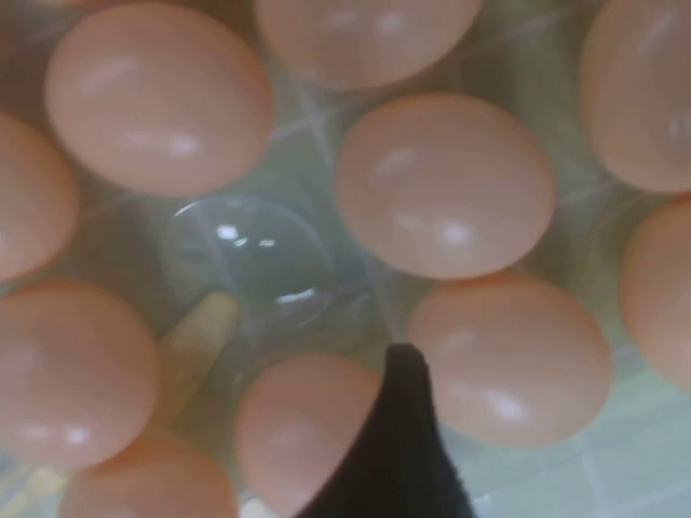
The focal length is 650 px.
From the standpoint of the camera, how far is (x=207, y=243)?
0.194 metres

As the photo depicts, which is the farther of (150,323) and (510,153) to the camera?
(150,323)

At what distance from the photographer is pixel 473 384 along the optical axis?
162mm

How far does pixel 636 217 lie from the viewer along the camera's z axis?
187 millimetres

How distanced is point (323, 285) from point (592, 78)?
9.1cm

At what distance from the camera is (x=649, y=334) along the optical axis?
0.164 metres

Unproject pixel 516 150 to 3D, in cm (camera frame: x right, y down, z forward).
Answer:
(4.4, -2.9, 16.1)

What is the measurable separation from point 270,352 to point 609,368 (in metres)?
0.096

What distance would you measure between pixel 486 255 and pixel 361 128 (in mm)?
45

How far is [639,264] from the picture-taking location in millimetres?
165

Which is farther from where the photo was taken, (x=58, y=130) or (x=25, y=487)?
(x=25, y=487)

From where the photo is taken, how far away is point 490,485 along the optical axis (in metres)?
0.210

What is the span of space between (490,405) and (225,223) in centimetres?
9.1

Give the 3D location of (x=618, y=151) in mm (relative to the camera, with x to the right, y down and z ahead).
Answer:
(69, -28, 162)

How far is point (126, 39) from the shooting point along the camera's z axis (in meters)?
0.150

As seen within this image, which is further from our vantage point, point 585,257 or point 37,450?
point 585,257

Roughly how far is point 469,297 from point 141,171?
87 mm

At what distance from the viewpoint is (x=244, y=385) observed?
0.201 metres

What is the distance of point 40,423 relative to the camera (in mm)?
160

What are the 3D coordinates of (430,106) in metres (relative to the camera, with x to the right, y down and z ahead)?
(0.023, -0.039, 0.160)

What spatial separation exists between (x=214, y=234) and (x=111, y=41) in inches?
2.45
